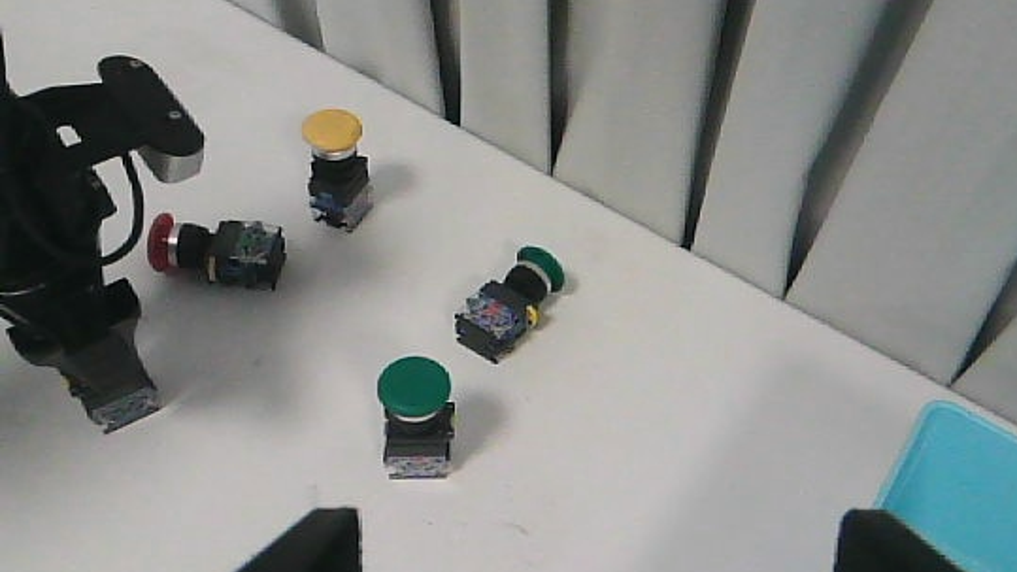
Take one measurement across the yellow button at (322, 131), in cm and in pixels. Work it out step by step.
True size ~ 3.6 cm
Endpoints: (302, 131), (361, 131)
Size in the image = 361 - 302 = 59 px
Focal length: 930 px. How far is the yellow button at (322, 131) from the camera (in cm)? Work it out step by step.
Distance from the camera = focal length * true size / size in the image = 930 * 3.6 / 59 = 56.7 cm
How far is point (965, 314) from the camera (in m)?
0.566
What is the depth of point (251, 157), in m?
0.686
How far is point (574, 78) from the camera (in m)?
0.648
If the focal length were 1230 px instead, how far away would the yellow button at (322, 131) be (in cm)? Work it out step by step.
Distance from the camera = focal length * true size / size in the image = 1230 * 3.6 / 59 = 75.1 cm
